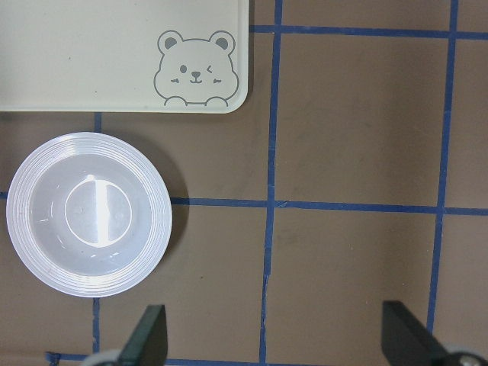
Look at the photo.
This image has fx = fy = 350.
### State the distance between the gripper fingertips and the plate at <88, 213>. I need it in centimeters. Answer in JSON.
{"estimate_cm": 41.0}

